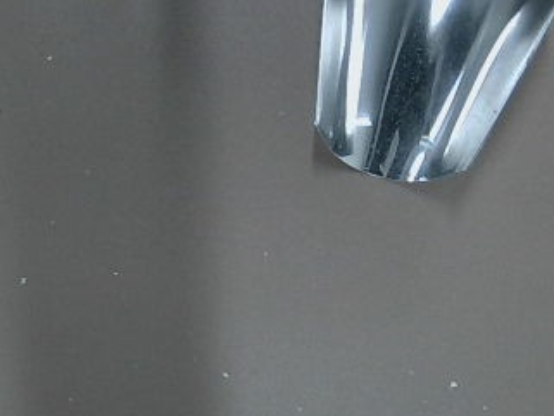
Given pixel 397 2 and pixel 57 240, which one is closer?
pixel 397 2

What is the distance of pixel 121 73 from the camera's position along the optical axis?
0.36 m

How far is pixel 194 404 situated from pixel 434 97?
0.17 metres

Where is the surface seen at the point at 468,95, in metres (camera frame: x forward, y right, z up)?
(0.338, 0.080, 0.047)

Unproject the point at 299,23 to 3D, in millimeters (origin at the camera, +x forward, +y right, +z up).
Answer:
(362, 10, 83)

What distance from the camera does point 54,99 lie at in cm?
36.5

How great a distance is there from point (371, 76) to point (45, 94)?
0.15 meters

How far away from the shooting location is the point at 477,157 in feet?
1.18

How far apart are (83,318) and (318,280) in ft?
0.36

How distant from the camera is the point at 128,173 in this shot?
14.34 inches

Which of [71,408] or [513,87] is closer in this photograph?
[513,87]

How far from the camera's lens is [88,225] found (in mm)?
365

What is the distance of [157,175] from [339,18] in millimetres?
107

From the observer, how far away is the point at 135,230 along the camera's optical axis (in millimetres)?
364

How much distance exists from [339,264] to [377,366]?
49 millimetres

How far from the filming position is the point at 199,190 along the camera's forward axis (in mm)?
364

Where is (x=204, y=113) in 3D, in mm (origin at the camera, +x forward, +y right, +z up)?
(363, -33, 43)

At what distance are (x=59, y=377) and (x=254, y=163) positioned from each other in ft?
0.44

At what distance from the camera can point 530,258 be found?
1.180 ft

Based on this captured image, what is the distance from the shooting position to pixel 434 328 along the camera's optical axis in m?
0.36

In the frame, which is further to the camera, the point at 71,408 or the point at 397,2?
the point at 71,408
